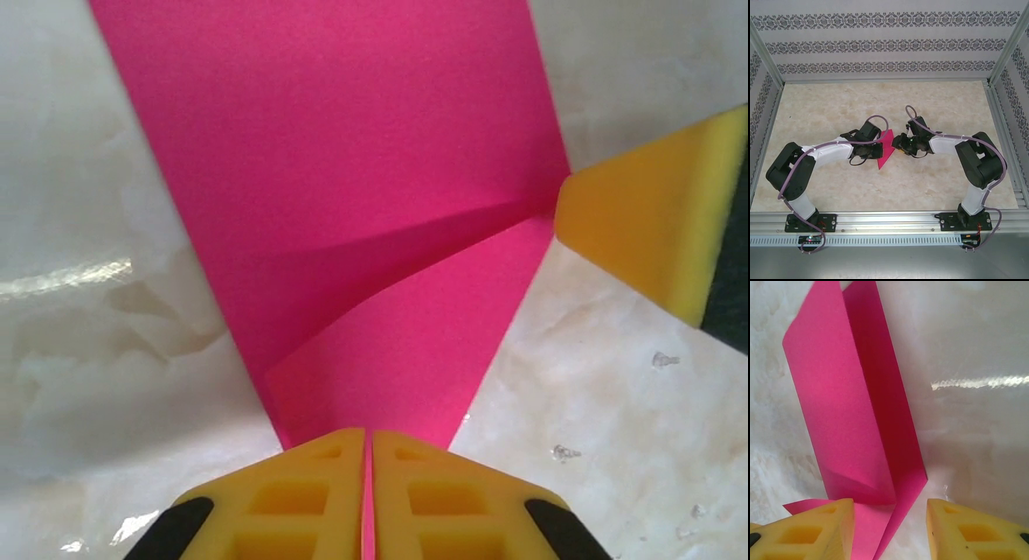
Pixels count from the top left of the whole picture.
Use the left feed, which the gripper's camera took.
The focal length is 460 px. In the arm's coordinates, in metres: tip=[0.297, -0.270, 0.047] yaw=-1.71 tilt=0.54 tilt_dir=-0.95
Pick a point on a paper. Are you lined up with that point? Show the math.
Paper: pixel (351, 174)
Spot straight below the gripper: (320, 400)
Offset right in the picture ≈ 0.009 m
Offset up in the picture ≈ 0.060 m
Picture right, in the arm's axes = (cos(yaw), sin(yaw)) = (cos(-1.71), sin(-1.71)) = (-0.139, -0.990)
Picture up, in the arm's axes = (-sin(yaw), cos(yaw)) = (0.990, -0.139)
Move = offset right × picture right + offset up × picture up = 0.009 × (-0.139, -0.990) + 0.060 × (0.990, -0.139) = (0.058, -0.017) m
Target = tip + move = (0.297, -0.270) + (0.058, -0.017) = (0.355, -0.287) m
Distance to move = √(0.058² + (-0.017)²) = 0.060 m
Lined up (within 0.02 m)? 0.060 ≥ 0.02, so no
